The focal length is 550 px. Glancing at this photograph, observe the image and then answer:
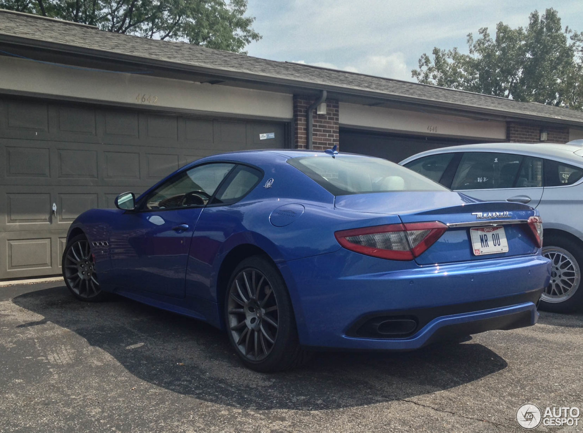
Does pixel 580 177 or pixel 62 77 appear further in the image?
pixel 62 77

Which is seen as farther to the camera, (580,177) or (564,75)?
(564,75)

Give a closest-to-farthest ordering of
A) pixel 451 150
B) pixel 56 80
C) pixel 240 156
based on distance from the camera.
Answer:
pixel 240 156
pixel 451 150
pixel 56 80

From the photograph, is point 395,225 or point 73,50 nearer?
point 395,225

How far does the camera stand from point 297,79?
9336mm

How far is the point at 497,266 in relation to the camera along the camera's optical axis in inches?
130

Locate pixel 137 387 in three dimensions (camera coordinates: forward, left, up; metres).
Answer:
(3.29, 0.91, -1.02)

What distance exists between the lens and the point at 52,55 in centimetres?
731

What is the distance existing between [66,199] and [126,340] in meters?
4.08

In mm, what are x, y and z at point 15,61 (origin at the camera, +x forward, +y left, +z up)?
(7223, 3596, 2013)

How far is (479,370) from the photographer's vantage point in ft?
11.8

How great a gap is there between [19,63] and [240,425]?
634cm

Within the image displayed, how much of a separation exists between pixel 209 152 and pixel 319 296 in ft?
20.7

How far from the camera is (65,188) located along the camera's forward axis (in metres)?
7.71

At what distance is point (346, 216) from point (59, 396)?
194 centimetres

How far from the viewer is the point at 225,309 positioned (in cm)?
387

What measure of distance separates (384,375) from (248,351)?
88 cm

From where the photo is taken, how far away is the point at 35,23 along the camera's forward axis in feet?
29.0

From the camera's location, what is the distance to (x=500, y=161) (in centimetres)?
595

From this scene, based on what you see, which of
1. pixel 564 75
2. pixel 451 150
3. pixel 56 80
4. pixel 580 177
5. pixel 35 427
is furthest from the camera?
pixel 564 75

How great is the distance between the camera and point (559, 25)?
3925 cm

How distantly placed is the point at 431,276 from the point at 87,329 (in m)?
3.00

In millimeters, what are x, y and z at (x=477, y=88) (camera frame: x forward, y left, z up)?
(43625, -14630, 10046)
